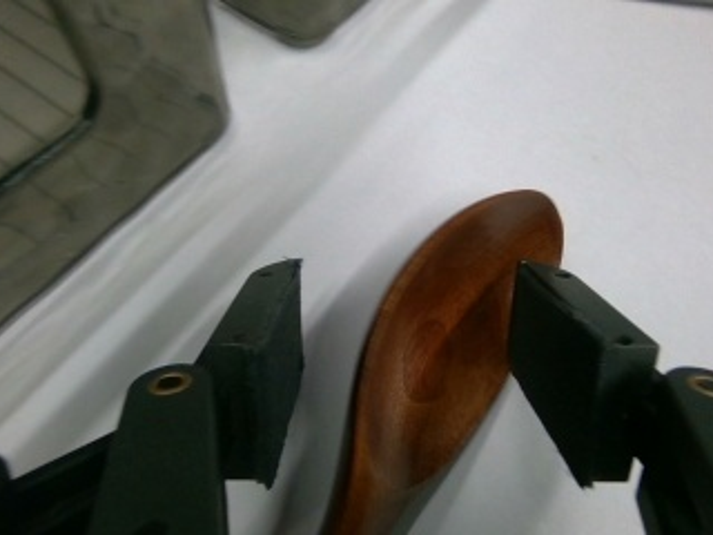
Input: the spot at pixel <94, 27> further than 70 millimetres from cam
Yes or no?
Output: Yes.
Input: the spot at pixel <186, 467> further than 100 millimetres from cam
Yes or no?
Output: No.
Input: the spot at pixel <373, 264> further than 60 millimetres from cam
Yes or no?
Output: Yes.
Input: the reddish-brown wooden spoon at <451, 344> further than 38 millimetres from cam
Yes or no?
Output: Yes.
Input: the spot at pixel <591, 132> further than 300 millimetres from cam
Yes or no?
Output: No.
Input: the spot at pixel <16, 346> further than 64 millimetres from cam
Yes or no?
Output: Yes.
